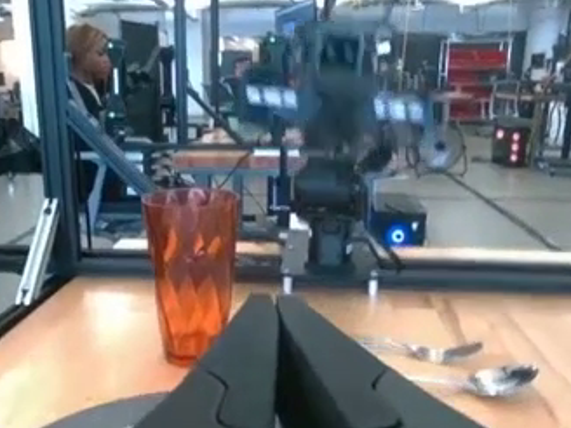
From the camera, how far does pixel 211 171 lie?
63.64 inches

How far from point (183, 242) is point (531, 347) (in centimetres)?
33.2

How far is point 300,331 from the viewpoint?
0.089 metres

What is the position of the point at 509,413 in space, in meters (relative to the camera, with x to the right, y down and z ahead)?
(0.165, 0.149, 0.439)

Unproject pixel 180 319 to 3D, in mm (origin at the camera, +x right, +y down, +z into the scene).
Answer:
(-88, 87, 459)

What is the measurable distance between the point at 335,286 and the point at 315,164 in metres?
0.140

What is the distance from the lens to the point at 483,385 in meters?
0.460

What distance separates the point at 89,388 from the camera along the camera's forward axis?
42.6 cm

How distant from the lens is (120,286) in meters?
0.643

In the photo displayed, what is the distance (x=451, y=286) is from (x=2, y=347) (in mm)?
479

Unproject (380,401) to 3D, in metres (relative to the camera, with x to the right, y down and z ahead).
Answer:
(0.011, 0.022, 0.067)

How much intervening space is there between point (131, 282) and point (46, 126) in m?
0.203

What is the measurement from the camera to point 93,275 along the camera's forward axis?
67.5 centimetres

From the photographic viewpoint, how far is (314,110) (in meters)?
0.577

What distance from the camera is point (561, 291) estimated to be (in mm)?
642

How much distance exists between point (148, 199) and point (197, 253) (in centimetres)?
6.1

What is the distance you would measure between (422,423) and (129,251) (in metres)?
0.659

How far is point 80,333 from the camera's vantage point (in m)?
0.522
